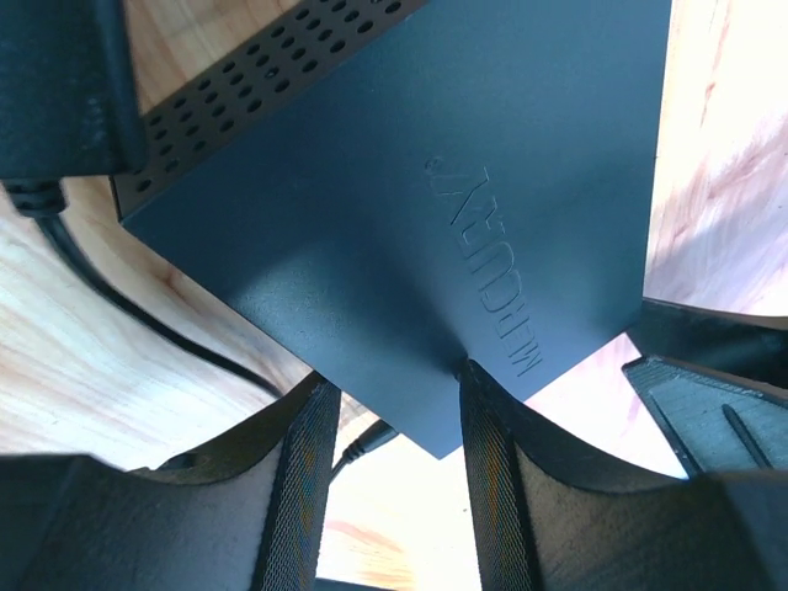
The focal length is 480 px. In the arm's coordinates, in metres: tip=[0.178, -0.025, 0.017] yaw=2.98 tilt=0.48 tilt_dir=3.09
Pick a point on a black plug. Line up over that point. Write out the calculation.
Black plug: pixel (365, 438)
Where the gripper would land: (398, 365)
Error right in the image: about -0.013 m
Error up in the image: about -0.040 m
Image right, in the arm's axes = (cos(yaw), sin(yaw)) = (cos(2.98), sin(2.98)) = (-0.987, 0.161)
Image up, in the arm's axes = (-sin(yaw), cos(yaw)) = (-0.161, -0.987)
Move = error right * image right + error up * image up = -0.013 * (-0.987, 0.161) + (-0.040) * (-0.161, -0.987) = (0.019, 0.037) m
Goal = tip + move = (0.178, -0.025) + (0.019, 0.037) = (0.197, 0.012) m
Distance to move = sqrt(0.019^2 + 0.037^2) = 0.042 m
Lined up already (within 0.02 m)? 0.042 >= 0.02, so no
